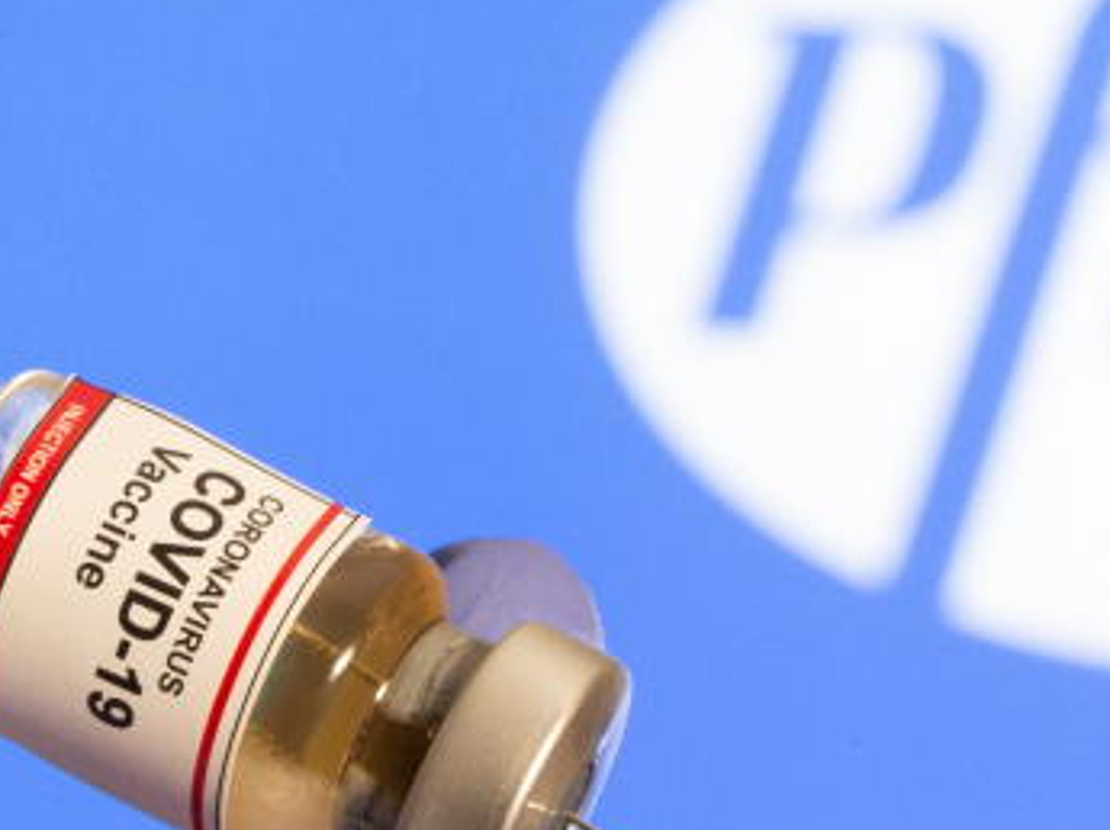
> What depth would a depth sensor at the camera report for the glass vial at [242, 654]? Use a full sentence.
The picture puts the glass vial at [242, 654] at a depth of 22.3cm.
